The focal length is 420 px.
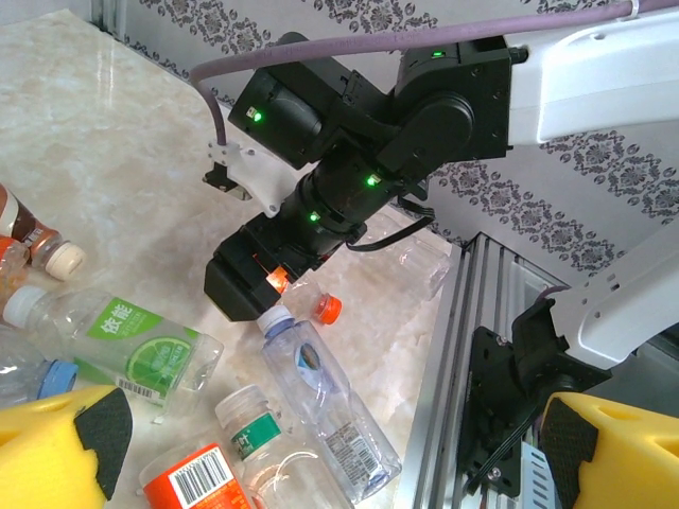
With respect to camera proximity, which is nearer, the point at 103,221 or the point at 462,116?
the point at 462,116

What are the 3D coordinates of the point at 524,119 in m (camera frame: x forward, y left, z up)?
(0.227, -0.105, 0.076)

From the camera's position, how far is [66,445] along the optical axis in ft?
0.241

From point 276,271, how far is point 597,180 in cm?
51.5

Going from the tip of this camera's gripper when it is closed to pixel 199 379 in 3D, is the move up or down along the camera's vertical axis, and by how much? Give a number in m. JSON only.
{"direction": "down", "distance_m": 0.058}

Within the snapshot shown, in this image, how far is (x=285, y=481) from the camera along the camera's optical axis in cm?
34.2

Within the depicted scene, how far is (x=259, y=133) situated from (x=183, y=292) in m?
0.216

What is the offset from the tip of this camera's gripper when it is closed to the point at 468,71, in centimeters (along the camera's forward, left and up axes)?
(11.7, -6.8, 12.9)

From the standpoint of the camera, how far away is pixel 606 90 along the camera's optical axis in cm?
21.4

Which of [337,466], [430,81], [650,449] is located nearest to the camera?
[650,449]

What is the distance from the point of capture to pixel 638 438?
0.069 metres

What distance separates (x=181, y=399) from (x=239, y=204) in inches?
10.78

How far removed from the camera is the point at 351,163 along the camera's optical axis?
0.271m

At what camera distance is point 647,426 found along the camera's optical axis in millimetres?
73

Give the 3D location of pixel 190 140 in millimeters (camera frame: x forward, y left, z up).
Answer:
(566, 193, 160)

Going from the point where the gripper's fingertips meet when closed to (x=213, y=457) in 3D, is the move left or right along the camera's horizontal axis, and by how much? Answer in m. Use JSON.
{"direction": "left", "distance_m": 0.081}

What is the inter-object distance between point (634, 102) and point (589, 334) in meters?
0.211

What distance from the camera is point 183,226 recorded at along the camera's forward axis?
0.470 m

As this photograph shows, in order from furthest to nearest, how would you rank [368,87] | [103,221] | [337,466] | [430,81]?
[103,221] → [337,466] → [368,87] → [430,81]

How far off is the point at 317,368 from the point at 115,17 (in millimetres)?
683

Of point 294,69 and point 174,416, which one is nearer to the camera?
point 294,69

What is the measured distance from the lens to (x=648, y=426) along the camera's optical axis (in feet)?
0.241

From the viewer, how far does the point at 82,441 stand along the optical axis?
3.07 inches

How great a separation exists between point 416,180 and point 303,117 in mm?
80

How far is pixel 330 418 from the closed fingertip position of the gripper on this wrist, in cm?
27.6

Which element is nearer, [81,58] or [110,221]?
[110,221]

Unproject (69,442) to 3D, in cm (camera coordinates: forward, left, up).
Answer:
(7.5, 4.8, -3.3)
